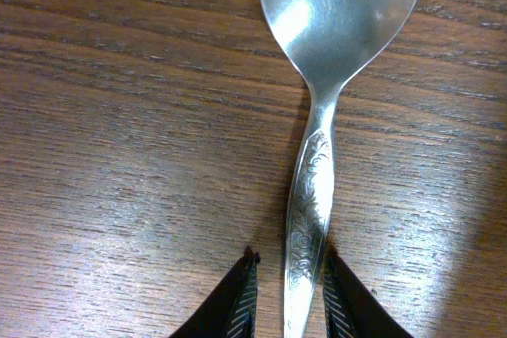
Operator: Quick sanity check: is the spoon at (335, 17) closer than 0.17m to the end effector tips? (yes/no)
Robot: Yes.
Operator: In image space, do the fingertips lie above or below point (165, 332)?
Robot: Above.
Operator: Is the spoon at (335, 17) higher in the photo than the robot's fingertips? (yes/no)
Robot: Yes.
